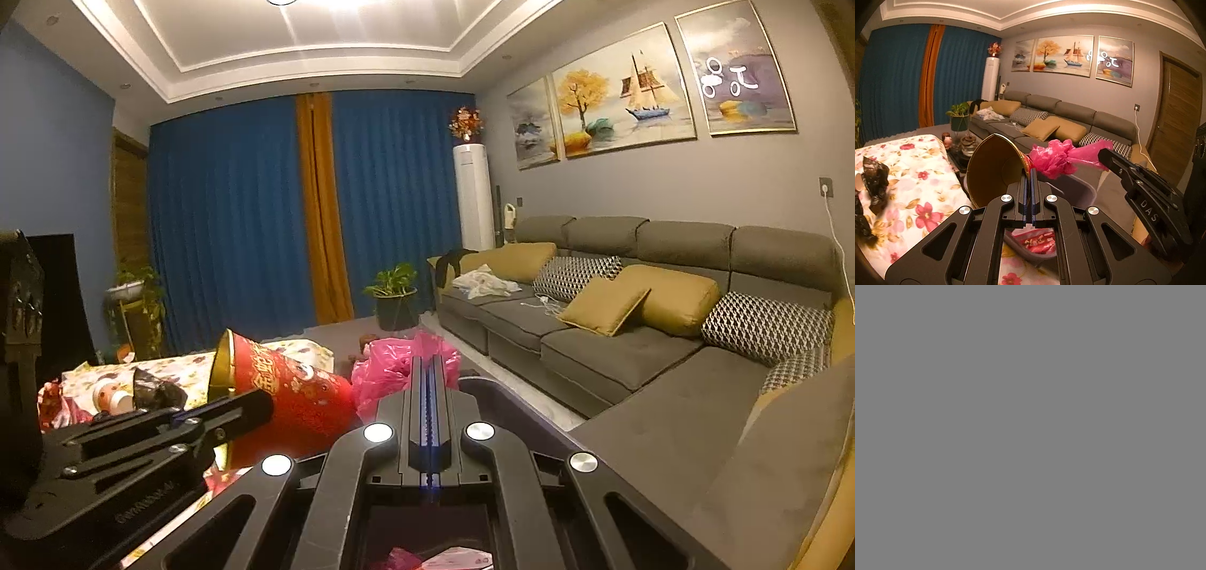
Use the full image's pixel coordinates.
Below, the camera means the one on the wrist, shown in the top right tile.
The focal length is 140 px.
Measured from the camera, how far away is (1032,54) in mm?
2368

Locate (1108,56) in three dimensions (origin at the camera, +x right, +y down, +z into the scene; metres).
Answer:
(1.211, -1.269, 1.474)

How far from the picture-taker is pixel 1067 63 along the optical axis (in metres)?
1.954

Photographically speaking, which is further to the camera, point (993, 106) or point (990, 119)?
point (993, 106)

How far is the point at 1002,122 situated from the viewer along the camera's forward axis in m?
2.110

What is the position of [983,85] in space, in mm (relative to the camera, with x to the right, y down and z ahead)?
(-1096, -1327, 2940)

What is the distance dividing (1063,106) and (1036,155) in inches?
77.23

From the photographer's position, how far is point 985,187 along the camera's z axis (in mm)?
148

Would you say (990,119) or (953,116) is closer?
(953,116)

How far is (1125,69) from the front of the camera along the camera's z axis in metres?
1.355

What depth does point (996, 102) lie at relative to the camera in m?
2.644

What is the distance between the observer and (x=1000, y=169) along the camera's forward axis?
16.4 centimetres

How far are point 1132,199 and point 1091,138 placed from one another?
64.47 inches

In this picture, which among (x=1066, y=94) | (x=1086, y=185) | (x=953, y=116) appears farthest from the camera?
(x=1066, y=94)

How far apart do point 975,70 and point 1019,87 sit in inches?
47.57

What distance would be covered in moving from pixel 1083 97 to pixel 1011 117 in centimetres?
126.6

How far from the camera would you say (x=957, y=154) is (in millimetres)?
908
